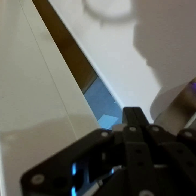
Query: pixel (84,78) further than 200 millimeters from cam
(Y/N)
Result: Y
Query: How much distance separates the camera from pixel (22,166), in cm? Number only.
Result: 21.5
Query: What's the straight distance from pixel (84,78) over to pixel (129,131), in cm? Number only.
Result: 35.2
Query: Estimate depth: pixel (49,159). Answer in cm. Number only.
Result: 9.8
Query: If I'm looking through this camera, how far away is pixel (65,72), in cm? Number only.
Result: 39.5
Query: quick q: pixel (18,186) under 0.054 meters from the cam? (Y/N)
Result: N
